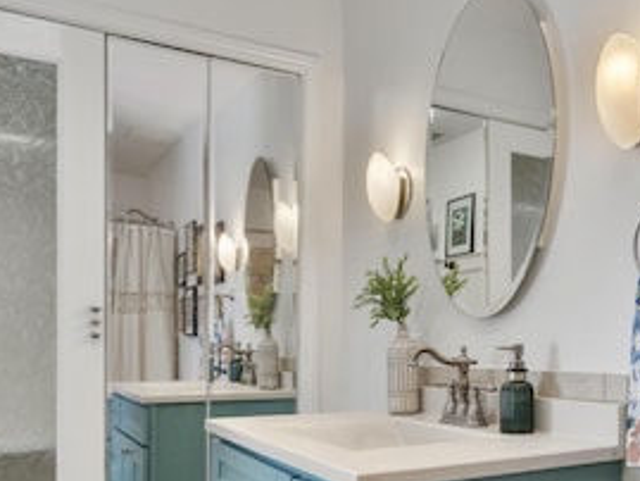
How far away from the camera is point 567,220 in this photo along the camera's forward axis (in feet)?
5.24

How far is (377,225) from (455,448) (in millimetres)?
1219

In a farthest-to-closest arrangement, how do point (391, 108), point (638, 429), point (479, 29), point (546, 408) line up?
1. point (391, 108)
2. point (479, 29)
3. point (546, 408)
4. point (638, 429)

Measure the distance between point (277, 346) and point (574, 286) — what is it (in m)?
1.37

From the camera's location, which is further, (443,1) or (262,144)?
(262,144)

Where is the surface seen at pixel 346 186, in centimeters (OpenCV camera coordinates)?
(12, -19, 275)

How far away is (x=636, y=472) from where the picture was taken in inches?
51.9

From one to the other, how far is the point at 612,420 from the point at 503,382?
1.17 feet

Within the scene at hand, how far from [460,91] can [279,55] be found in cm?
95

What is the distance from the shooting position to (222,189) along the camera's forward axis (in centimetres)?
265

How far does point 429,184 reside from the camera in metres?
2.14

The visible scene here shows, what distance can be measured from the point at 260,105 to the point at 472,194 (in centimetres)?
110

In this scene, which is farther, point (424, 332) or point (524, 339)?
point (424, 332)

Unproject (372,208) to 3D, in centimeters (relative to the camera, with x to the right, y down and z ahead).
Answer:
(19, -11, 250)

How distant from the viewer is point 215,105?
269cm

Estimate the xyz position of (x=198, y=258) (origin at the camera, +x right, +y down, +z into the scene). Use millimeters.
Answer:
(-388, 73, 2580)

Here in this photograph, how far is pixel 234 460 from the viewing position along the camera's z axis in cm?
183

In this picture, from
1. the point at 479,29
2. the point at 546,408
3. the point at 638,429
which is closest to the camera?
the point at 638,429

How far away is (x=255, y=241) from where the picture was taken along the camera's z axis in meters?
2.67

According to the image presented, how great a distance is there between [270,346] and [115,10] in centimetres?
119

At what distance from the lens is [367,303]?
7.73 feet

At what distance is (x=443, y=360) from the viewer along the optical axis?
6.02ft

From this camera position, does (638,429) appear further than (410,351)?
No
